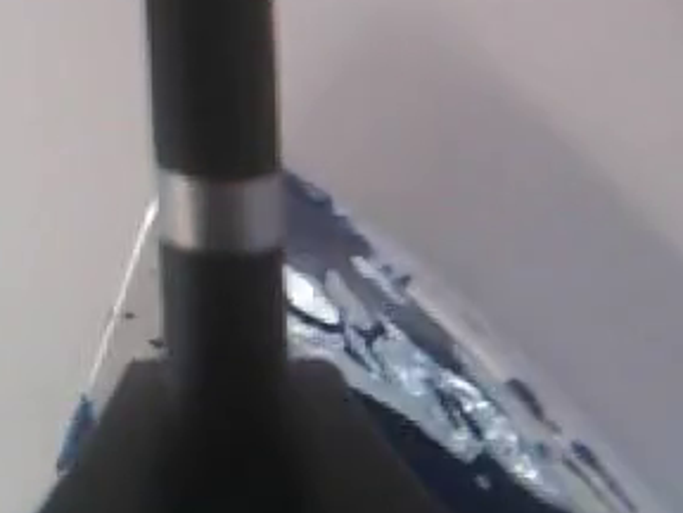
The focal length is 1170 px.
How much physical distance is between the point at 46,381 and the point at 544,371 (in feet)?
0.580

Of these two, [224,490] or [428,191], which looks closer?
[224,490]

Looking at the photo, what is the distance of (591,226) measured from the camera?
0.531 ft

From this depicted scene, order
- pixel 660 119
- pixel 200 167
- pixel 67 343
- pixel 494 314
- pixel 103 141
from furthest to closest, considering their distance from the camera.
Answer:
pixel 67 343 → pixel 103 141 → pixel 494 314 → pixel 660 119 → pixel 200 167

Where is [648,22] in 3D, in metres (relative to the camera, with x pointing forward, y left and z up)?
(0.149, -0.038, 0.029)

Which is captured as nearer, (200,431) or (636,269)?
(200,431)

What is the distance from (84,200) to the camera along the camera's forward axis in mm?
278

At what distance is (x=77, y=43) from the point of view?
0.268m

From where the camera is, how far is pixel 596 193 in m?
0.160

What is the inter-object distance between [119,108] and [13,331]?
0.098 meters

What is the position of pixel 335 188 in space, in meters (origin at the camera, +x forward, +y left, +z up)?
(0.202, 0.001, 0.012)

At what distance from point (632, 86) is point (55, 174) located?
17.4 cm

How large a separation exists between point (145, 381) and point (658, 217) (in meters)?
0.074

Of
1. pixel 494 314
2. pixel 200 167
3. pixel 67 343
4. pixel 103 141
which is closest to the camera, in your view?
pixel 200 167

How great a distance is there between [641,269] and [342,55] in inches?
2.50

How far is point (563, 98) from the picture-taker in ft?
0.529

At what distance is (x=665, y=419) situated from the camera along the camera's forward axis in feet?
0.522

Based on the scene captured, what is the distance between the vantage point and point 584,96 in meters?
0.158

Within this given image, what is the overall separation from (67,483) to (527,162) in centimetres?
9.5

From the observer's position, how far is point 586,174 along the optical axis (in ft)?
0.528

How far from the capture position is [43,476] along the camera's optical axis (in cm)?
32.4

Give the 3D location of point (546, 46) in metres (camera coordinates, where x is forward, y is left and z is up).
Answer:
(0.161, -0.028, 0.029)

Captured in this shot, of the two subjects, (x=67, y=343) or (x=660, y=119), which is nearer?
(x=660, y=119)
